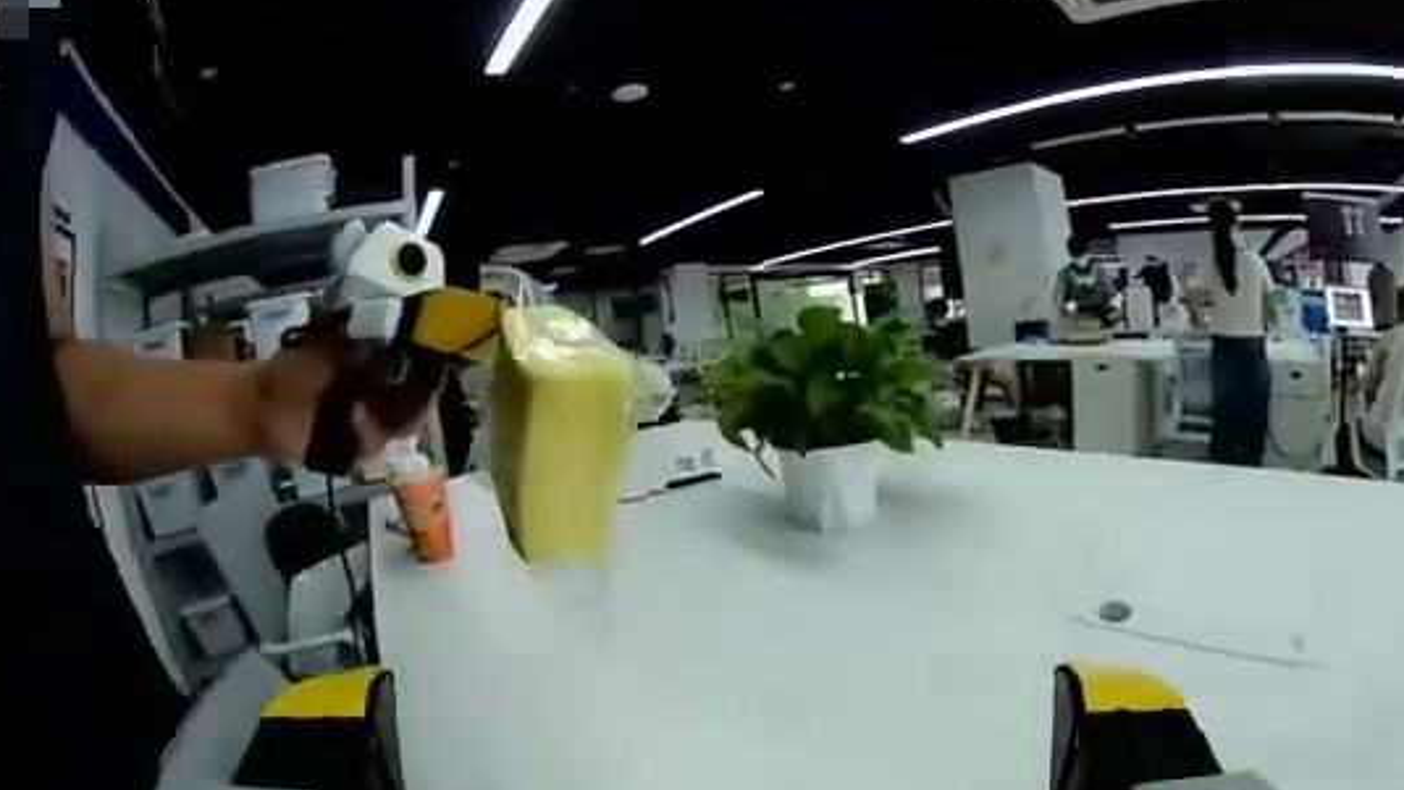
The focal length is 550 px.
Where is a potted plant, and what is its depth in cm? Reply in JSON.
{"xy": [830, 389], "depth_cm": 70.8}
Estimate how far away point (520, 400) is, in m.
0.180
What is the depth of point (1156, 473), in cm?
74.2
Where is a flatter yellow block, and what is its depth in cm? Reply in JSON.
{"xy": [560, 436], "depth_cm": 17.7}
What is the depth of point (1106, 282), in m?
3.274
